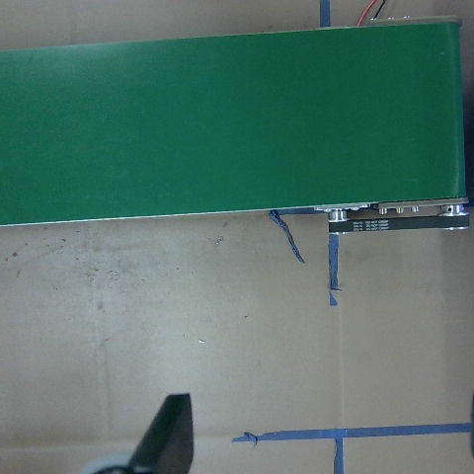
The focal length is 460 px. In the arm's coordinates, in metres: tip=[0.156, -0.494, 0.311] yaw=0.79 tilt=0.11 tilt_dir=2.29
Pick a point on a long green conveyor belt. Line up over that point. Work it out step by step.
Long green conveyor belt: at (296, 118)
Going straight down, the gripper lands at: (306, 291)
Offset right in the picture ≈ -0.006 m
Offset up in the picture ≈ 0.158 m
Picture right, in the arm's axes = (cos(yaw), sin(yaw)) = (cos(0.79), sin(0.79)) = (0.704, 0.710)
Picture up, in the arm's axes = (-sin(yaw), cos(yaw)) = (-0.710, 0.704)
Move = offset right × picture right + offset up × picture up = -0.006 × (0.704, 0.710) + 0.158 × (-0.710, 0.704) = (-0.116, 0.107) m
New position = tip + move = (0.156, -0.494) + (-0.116, 0.107) = (0.040, -0.387) m
Distance to move = √((-0.116)² + 0.107²) = 0.158 m
Lined up before moving (within 0.02 m)? 0.158 ≥ 0.02, so no
